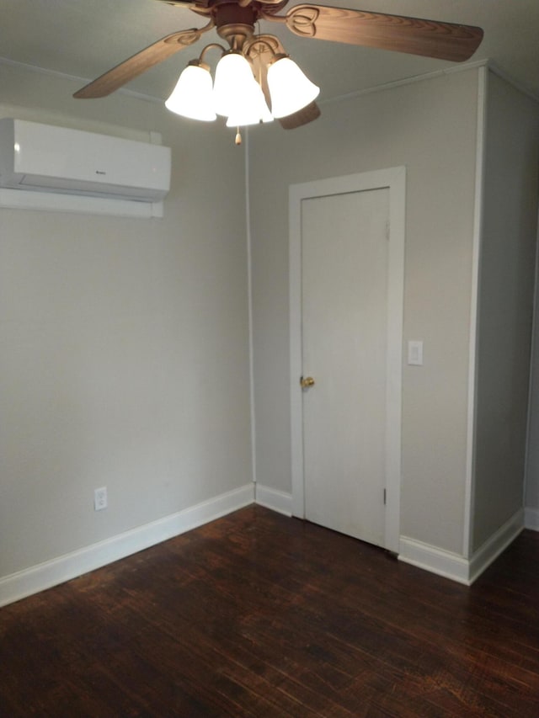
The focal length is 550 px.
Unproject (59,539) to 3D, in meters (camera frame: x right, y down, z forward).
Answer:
(-1.04, 0.90, 2.71)

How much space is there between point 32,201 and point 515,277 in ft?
7.96

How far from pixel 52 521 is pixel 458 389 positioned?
2.07m

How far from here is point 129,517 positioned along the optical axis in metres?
2.99

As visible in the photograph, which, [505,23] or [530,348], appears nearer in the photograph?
[505,23]

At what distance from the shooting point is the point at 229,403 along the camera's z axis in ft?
11.4

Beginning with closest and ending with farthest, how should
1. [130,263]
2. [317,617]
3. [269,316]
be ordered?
[317,617]
[130,263]
[269,316]

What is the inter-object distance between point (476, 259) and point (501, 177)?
0.49 m

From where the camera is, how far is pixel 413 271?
271 centimetres

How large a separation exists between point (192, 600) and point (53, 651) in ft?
2.04

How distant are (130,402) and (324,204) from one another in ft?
4.99

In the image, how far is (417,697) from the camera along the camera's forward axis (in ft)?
6.43

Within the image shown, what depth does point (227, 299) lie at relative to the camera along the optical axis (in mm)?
3389

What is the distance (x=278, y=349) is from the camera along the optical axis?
11.2 feet

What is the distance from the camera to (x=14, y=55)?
2.32m

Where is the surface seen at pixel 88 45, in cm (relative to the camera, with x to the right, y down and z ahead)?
(-73, -127, 221)

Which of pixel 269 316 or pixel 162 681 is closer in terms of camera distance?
pixel 162 681

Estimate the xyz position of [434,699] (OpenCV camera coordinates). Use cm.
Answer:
(59, 121, 195)

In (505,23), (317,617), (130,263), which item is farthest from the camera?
(130,263)

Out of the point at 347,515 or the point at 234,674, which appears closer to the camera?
the point at 234,674

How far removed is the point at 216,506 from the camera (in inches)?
135

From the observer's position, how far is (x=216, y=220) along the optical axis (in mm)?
3283

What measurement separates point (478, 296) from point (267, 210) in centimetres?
142
